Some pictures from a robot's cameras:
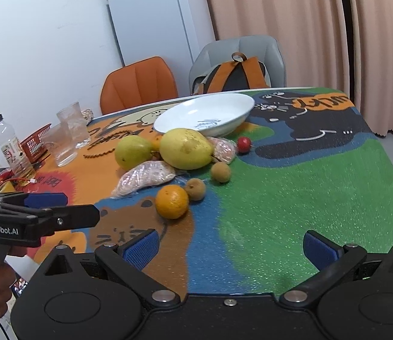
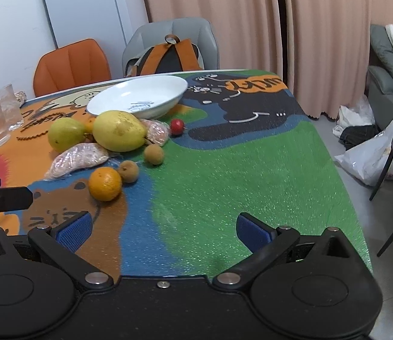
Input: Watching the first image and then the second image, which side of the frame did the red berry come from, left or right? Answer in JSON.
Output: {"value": "right"}
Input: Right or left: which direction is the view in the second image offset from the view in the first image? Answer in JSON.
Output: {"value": "right"}
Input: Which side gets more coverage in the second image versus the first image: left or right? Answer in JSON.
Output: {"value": "right"}
